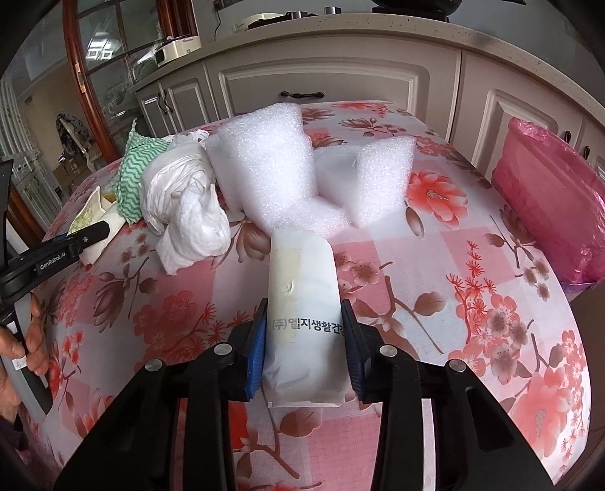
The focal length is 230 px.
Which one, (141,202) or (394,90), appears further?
(394,90)

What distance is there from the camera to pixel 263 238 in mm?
175

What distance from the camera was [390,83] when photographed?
36.8cm

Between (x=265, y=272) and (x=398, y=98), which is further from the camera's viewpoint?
(x=398, y=98)

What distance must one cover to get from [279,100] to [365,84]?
25.5cm

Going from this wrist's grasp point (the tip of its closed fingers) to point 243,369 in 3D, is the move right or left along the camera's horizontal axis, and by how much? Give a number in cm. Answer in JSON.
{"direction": "left", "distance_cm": 2.2}

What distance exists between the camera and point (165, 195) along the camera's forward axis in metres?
0.156

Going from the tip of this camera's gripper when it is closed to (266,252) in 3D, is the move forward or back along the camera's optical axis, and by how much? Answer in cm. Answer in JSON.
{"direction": "forward", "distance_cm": 3.6}

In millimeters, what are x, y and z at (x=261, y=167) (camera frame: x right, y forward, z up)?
(-27, 139, 52)

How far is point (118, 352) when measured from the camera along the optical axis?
0.394 ft

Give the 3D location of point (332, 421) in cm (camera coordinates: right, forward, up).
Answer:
(1.4, 9.3, -8.6)

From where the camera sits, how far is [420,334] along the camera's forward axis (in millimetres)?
116

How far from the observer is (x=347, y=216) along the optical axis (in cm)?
16.9

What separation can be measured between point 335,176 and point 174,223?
118 millimetres

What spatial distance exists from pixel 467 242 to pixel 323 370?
0.148m

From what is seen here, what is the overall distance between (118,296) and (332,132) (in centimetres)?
31.5

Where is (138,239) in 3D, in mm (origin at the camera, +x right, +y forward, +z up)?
(-169, 194, 10)

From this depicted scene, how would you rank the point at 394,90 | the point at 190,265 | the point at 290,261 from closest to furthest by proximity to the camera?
the point at 290,261 < the point at 190,265 < the point at 394,90

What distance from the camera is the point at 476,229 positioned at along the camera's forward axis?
0.159 meters

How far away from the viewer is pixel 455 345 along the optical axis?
4.21 inches

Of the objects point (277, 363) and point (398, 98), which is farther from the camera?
point (398, 98)

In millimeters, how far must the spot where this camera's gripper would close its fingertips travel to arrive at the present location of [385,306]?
48

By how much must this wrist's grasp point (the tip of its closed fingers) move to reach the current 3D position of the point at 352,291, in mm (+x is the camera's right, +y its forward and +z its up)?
(29, 11, 11)

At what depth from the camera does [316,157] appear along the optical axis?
0.177m

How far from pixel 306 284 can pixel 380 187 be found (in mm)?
89

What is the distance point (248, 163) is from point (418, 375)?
0.460 feet

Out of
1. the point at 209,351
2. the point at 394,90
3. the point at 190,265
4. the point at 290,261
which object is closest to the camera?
the point at 209,351
